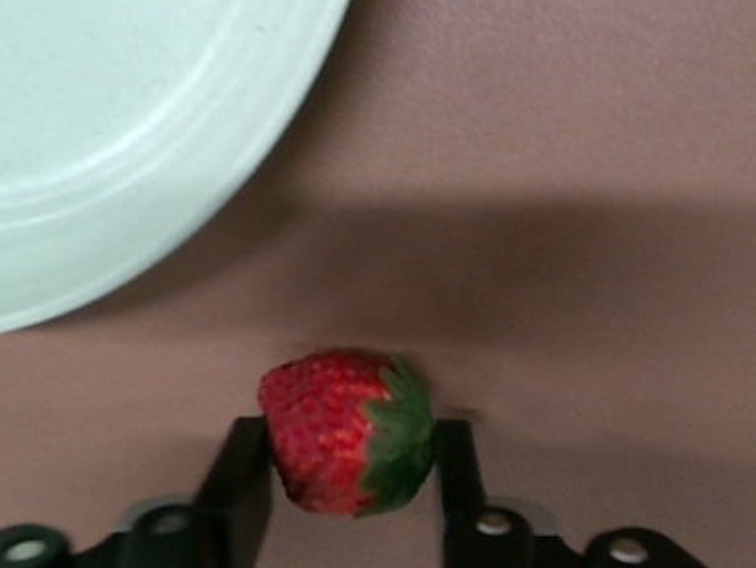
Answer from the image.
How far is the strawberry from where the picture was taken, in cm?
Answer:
The camera is 14.2 centimetres from the strawberry.
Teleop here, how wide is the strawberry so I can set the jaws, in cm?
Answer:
3.2 centimetres, roughly.
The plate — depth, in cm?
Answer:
I'd say 15.0 centimetres.
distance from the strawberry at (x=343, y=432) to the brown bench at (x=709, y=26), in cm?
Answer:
Roughly 10.4 centimetres in a straight line.
